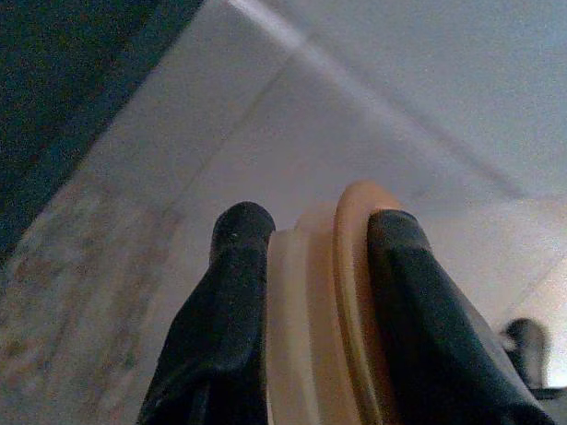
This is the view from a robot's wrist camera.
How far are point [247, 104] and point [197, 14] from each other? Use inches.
About 7.9in.
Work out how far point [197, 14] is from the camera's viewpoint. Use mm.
About 721mm.
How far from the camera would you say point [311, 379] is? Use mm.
About 65mm.
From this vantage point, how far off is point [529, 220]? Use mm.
About 639mm.
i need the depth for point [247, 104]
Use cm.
About 71.3cm.
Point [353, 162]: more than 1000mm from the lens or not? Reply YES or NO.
NO.
